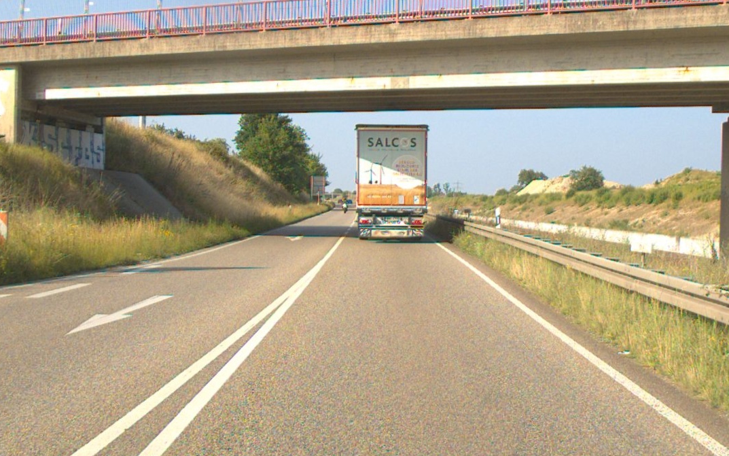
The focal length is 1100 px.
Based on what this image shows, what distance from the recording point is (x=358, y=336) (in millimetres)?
12585

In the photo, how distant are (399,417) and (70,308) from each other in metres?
8.79

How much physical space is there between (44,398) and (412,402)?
278cm

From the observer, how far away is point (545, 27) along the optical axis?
102ft

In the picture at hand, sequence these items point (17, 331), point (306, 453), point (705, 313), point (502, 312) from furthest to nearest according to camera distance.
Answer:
point (502, 312), point (17, 331), point (705, 313), point (306, 453)

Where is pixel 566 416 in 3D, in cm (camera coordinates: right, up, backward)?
(149, -131, -804)

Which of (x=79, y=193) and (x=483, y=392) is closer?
(x=483, y=392)

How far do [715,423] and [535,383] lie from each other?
201 centimetres

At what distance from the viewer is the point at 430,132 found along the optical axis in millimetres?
38505

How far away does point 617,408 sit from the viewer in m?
8.32

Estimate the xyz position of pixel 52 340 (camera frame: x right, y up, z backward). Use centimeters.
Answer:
(-338, -115, -1210)

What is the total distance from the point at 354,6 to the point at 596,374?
26.0 meters

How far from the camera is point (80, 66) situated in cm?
4189

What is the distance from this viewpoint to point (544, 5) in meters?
32.1

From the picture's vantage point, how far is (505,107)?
43575 mm

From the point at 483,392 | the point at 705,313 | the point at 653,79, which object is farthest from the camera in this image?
the point at 653,79

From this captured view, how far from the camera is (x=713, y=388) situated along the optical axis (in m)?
8.68

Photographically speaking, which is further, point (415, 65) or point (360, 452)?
point (415, 65)

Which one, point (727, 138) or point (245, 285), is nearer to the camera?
point (245, 285)

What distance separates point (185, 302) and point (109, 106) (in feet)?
98.0

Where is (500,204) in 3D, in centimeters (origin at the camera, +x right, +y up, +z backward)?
(376, 63, -3012)

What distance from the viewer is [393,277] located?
22.2 m

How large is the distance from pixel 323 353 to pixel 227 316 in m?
3.63
